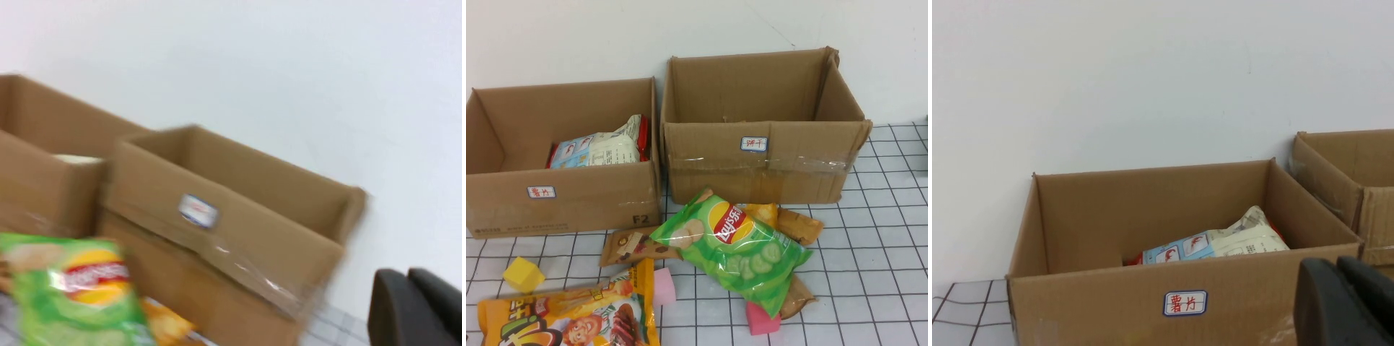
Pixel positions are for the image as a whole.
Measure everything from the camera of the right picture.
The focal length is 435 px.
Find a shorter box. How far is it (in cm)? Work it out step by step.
Location: (1113, 302)
Endpoints: (1014, 253), (1357, 253)
Apparent size = 1357 − 1014 = 343 px
Actual size ≈ 30.1 cm
Distance = focal length × actual size / apparent size = 435 × 30.1 / 343 = 38.2 cm
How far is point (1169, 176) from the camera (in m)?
0.552
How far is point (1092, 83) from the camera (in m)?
0.506
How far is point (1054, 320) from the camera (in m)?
0.356
